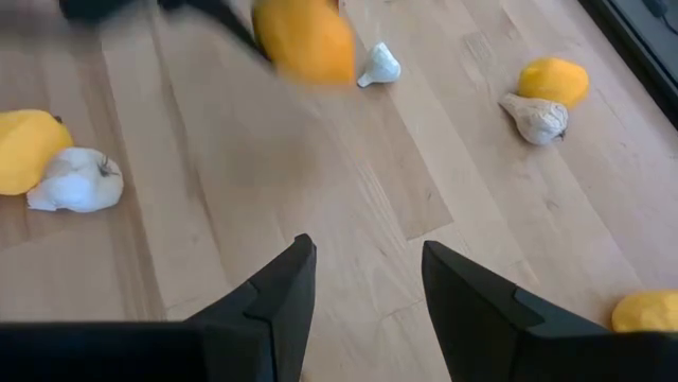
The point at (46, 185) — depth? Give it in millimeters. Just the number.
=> 220
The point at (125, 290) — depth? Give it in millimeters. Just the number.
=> 238
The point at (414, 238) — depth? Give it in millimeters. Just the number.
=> 284
